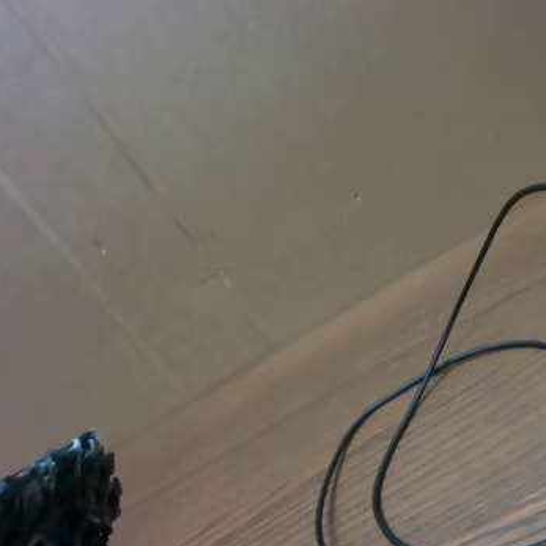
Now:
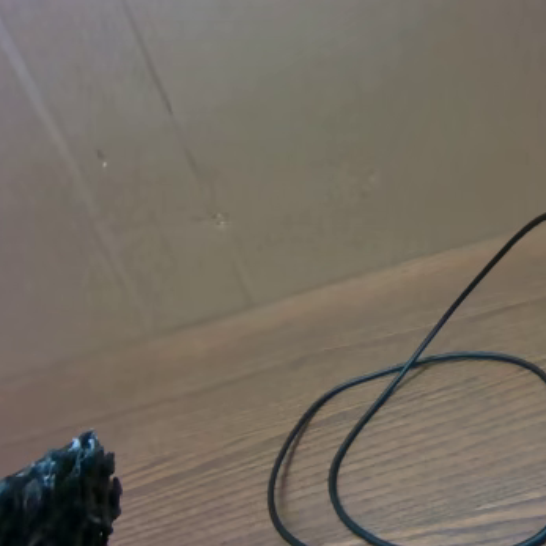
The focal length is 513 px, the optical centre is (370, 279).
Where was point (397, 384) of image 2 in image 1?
[422, 395]
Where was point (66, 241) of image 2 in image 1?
[86, 332]
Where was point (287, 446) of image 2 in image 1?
[327, 481]
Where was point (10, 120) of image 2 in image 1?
[8, 233]
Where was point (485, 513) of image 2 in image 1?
[528, 504]
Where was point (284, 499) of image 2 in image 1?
[334, 535]
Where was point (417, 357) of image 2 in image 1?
[435, 364]
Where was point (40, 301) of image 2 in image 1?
[75, 395]
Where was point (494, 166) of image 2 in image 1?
[471, 157]
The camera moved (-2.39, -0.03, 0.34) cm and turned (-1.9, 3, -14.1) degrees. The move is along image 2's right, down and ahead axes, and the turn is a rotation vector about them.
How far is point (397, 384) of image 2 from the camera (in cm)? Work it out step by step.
In image 1: (422, 395)
Lens distortion: small
Corrected for the turn = (422, 395) rotated by (1.9, -3, 14.1) degrees = (368, 383)
Disparity in x = 368 - 397 = -29 px
Pixels from centre = 368 - 370 = -2 px
Depth = (focal length * move right - pixels from centre * move ahead) / disparity = (513 * (-2.39) - (-2) * 0.34) / (-29) = (-1226.07 - (-0.68)) / (-29) = -1225.39 / (-29) = 42.3 cm
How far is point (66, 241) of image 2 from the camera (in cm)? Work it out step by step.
In image 1: (86, 332)
Lens distortion: small
Corrected for the turn = (86, 332) rotated by (1.9, -3, 14.1) degrees = (48, 240)
Disparity in x = 48 - 66 = -18 px
Pixels from centre = 48 - 370 = -322 px
Depth = (focal length * move right - pixels from centre * move ahead) / disparity = (513 * (-2.39) - (-322) * 0.34) / (-18) = (-1226.07 - (-109.48)) / (-18) = -1116.59 / (-18) = 62.0 cm
